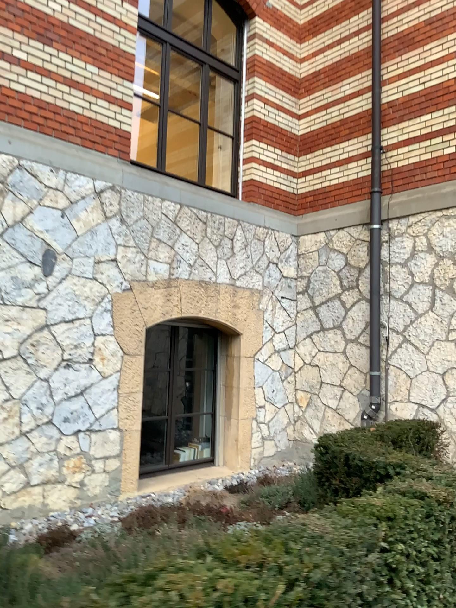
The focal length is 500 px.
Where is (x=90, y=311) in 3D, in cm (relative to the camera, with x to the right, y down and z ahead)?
(-120, 12, 441)

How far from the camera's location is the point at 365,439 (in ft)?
10.7

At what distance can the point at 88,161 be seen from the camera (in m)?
4.52

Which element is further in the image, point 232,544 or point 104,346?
point 104,346

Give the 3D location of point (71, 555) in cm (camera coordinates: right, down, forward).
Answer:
(-92, 153, 297)

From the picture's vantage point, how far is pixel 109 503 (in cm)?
432

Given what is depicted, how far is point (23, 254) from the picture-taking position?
4051 millimetres

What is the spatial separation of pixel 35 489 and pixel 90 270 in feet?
6.04

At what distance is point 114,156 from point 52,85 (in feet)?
2.56

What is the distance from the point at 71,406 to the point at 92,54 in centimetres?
322

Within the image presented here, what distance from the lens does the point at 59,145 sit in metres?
4.36

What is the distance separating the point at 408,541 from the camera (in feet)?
6.19

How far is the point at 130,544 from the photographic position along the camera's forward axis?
272 cm

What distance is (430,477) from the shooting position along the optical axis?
2.36m

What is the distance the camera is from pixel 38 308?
409 cm

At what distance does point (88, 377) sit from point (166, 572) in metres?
3.21

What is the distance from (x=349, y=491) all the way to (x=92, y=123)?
3760 millimetres

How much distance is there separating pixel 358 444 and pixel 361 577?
1485 millimetres

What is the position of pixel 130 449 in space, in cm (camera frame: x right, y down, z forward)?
(-88, 139, 461)
